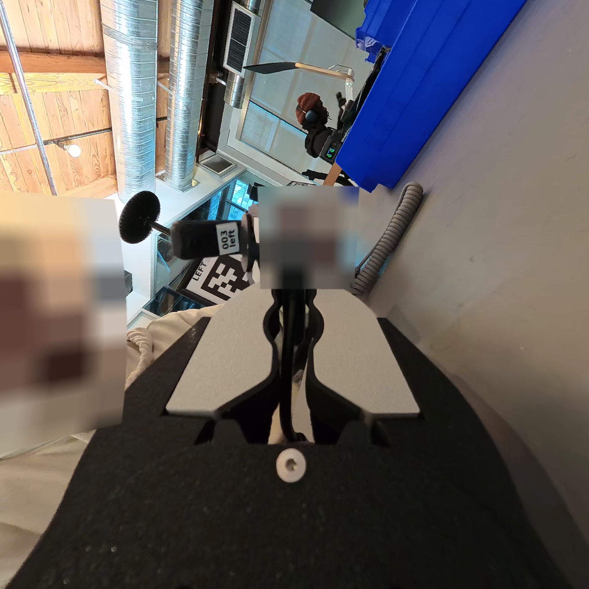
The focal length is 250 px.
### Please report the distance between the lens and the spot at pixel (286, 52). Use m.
3.96

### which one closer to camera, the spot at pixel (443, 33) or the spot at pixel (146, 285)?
spot at pixel (443, 33)

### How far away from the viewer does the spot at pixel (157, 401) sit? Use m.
0.06

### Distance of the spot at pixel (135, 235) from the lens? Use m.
1.78

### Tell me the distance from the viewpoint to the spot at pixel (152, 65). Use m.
2.37

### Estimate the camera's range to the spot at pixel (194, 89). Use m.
2.96

